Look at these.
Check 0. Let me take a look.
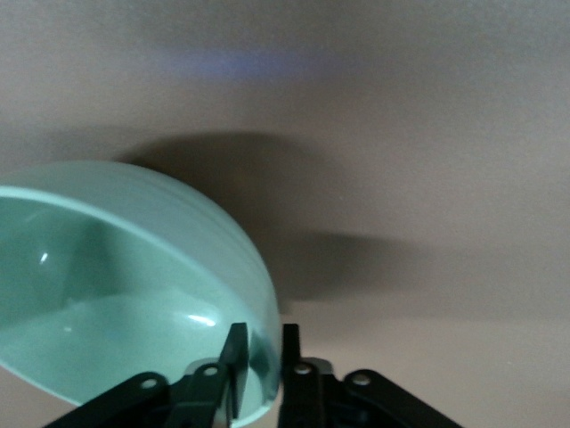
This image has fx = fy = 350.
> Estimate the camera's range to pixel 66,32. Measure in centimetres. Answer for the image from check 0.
12.4 cm
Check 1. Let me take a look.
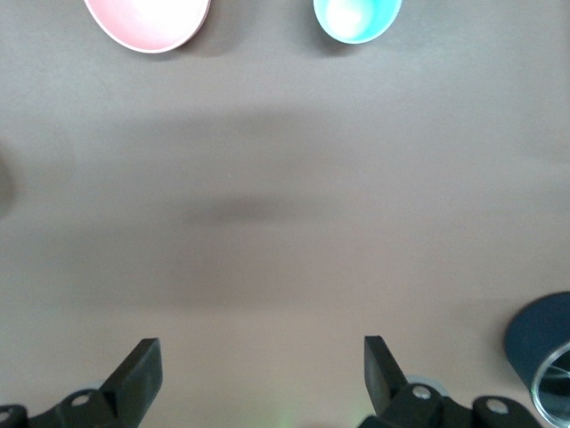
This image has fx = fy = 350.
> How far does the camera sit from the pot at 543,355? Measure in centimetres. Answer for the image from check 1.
43.1 cm
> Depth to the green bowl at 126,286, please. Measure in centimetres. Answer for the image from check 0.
17.4 cm
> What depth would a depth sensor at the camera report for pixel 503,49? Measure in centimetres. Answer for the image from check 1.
38.1 cm
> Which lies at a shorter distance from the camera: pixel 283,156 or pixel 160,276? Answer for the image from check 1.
pixel 283,156
